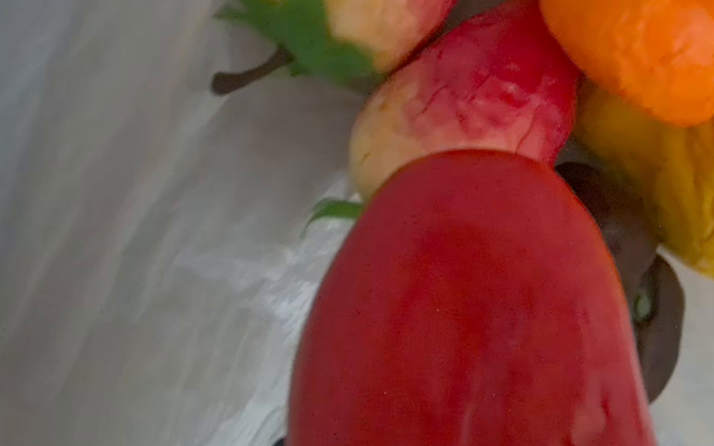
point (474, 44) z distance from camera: 12.6 cm
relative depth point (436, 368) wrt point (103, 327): -11.0 cm
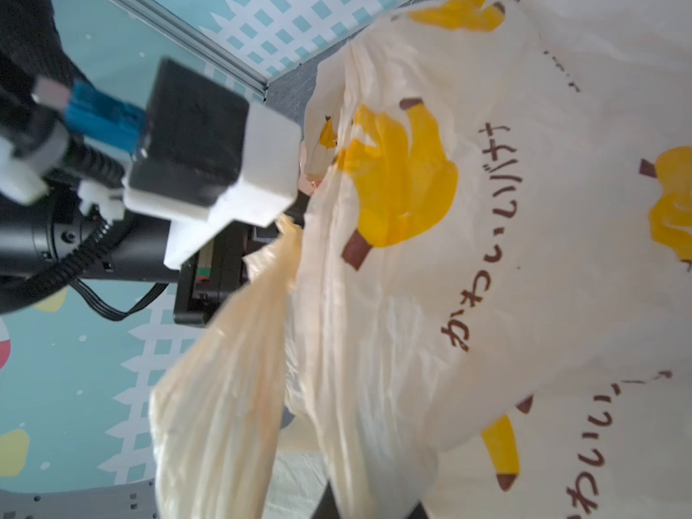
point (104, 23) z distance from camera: 59.1 cm
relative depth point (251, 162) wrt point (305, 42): -55.1 cm
